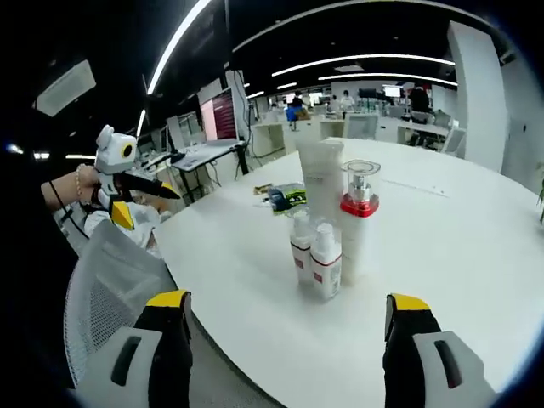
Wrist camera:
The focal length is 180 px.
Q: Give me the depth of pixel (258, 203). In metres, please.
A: The camera is 0.496 metres from pixel (258, 203).
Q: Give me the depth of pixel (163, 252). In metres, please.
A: The camera is 0.372 metres from pixel (163, 252).
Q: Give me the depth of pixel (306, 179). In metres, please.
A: The camera is 0.219 metres from pixel (306, 179).
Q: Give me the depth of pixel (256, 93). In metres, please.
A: The camera is 4.574 metres from pixel (256, 93).
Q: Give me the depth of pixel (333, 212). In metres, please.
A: The camera is 0.214 metres from pixel (333, 212).
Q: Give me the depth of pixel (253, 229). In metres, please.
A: The camera is 0.395 metres from pixel (253, 229).
